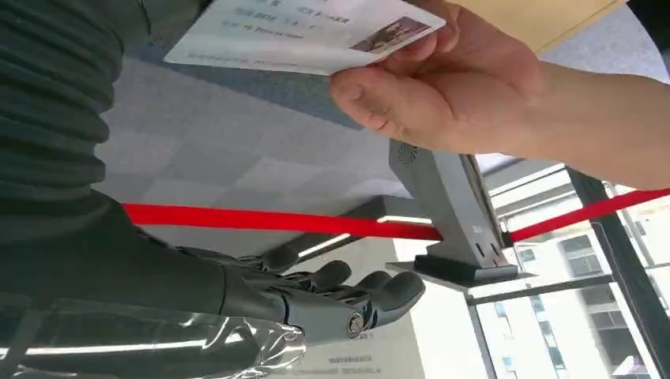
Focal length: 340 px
Of the two, the point at [483, 250] and the point at [161, 114], the farther is the point at [161, 114].
The image puts the point at [369, 262] at a depth of 3.11 meters.
Measured in 3D, the distance from the point at [482, 298] to the point at [292, 111] is 2.86 meters.
